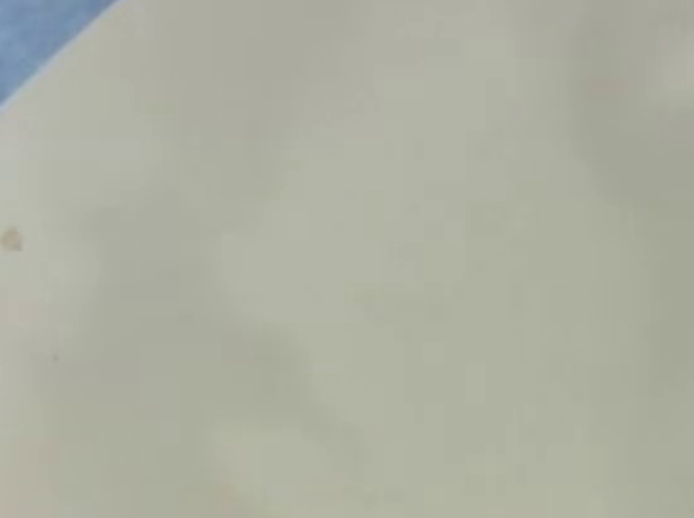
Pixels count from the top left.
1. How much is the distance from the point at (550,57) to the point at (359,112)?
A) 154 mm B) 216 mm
A) 154 mm
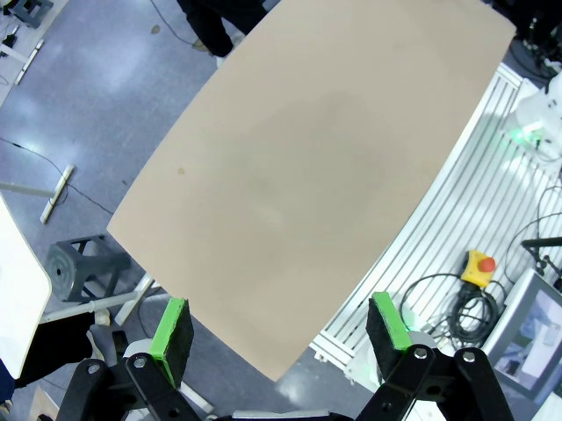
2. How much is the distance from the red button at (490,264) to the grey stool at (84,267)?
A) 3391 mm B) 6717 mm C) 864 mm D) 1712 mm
D) 1712 mm
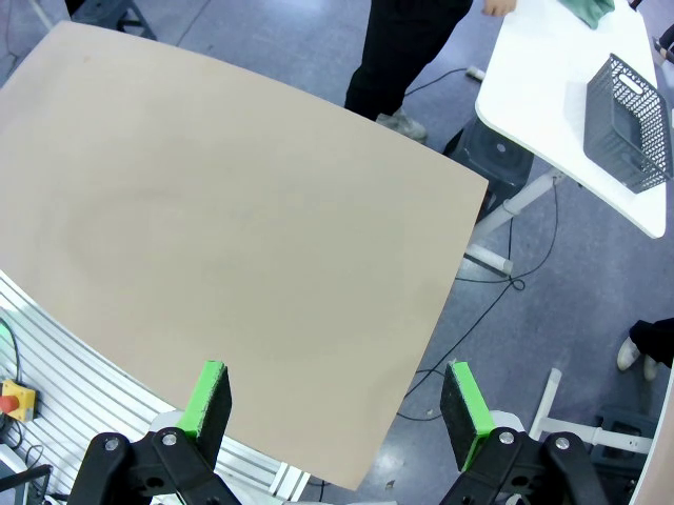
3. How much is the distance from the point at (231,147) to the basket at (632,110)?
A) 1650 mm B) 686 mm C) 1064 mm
C) 1064 mm
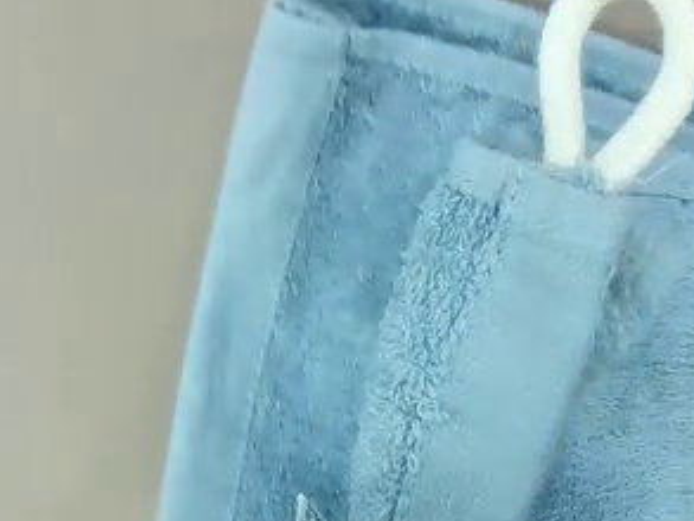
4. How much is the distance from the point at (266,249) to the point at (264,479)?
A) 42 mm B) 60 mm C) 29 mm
B) 60 mm
